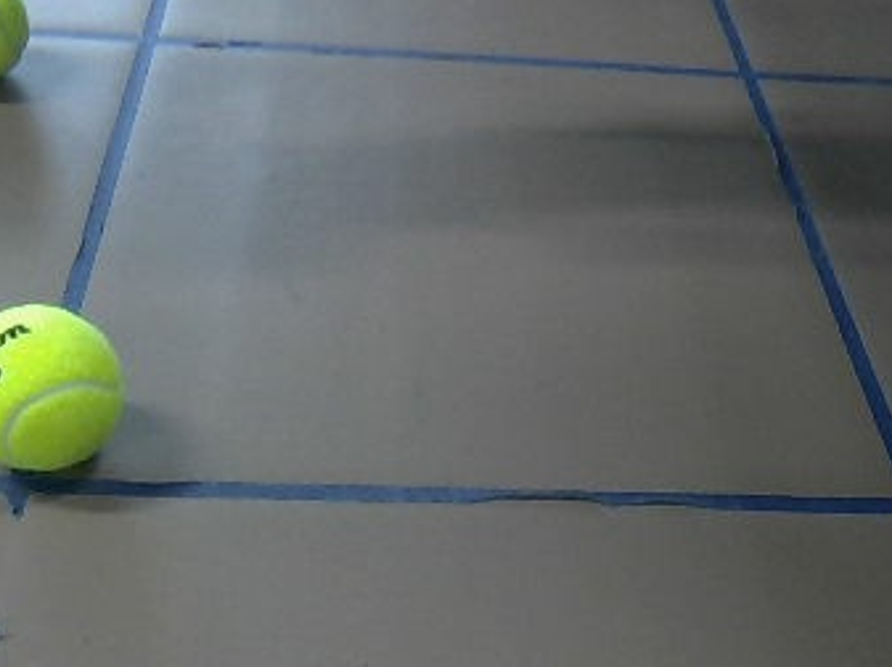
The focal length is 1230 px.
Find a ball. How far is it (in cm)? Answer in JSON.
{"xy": [33, 377], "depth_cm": 48.7}
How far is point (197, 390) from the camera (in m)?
0.575
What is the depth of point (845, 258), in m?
0.698
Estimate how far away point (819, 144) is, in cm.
78.6
